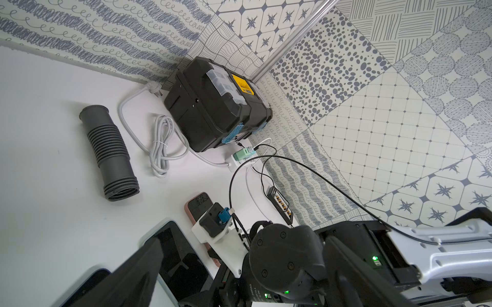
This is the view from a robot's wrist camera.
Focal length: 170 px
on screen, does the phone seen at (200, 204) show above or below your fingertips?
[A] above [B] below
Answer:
[A] above
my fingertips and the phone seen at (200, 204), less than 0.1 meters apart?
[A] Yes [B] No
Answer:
[B] No
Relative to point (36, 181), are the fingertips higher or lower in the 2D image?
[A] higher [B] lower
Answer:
[B] lower
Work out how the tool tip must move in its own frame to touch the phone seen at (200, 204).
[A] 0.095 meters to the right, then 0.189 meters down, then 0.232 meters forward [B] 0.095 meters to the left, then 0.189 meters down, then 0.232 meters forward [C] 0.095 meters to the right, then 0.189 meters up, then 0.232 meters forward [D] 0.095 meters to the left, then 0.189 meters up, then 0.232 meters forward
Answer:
[B] 0.095 meters to the left, then 0.189 meters down, then 0.232 meters forward
